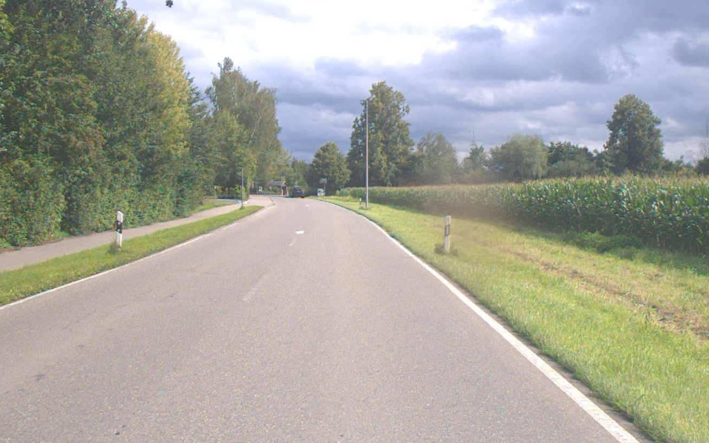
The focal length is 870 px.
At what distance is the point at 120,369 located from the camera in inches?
295

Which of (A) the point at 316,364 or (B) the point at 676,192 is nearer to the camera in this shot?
(A) the point at 316,364

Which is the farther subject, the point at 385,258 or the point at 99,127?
the point at 99,127

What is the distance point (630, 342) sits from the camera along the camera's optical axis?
905 cm

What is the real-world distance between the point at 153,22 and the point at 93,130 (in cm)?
2053

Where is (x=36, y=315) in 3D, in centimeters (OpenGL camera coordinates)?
(-394, -111, -1093)

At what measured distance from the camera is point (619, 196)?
27.5 meters

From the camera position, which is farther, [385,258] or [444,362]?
[385,258]

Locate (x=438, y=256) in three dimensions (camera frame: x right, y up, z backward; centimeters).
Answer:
(184, -72, -1921)

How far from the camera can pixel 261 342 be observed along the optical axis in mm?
8750

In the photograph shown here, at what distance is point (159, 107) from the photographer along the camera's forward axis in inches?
1664

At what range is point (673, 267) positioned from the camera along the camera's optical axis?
19.1 m

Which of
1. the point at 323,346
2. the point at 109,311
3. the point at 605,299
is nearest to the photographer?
the point at 323,346

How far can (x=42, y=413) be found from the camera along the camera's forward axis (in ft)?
19.9

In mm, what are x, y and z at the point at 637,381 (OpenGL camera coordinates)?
(2210, -1190, -6802)

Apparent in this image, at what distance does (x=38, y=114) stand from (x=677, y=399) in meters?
25.6

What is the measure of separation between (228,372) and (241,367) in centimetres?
25

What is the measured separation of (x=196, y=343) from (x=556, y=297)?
6734mm

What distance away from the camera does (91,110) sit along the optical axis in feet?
102

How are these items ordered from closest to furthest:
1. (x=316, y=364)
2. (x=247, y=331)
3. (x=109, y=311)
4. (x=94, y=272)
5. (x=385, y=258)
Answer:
1. (x=316, y=364)
2. (x=247, y=331)
3. (x=109, y=311)
4. (x=94, y=272)
5. (x=385, y=258)

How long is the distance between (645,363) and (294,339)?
3.44 metres

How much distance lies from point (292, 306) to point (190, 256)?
364 inches

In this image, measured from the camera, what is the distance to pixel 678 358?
8.39m
